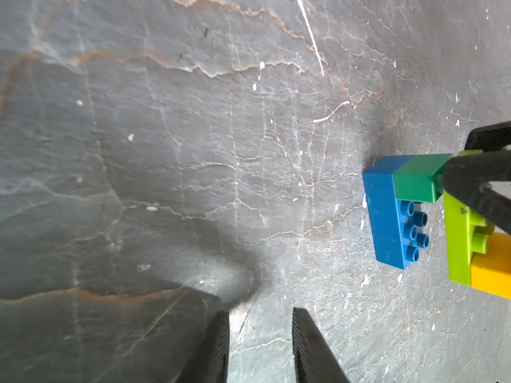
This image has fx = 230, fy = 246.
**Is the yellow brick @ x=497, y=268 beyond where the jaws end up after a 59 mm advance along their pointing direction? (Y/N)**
N

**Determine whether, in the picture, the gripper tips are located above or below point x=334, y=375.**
The gripper tips appear above point x=334, y=375 in the picture.

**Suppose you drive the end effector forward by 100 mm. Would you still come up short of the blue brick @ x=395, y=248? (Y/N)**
N

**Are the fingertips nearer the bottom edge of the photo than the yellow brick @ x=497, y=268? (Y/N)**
Y.

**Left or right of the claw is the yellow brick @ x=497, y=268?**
For the yellow brick @ x=497, y=268, it's right.

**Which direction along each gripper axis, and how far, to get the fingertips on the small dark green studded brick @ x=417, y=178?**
Move 83 mm to the right, 41 mm up and 50 mm forward.

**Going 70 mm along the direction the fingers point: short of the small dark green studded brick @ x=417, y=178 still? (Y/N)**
N

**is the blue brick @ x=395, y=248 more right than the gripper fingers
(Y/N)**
Y

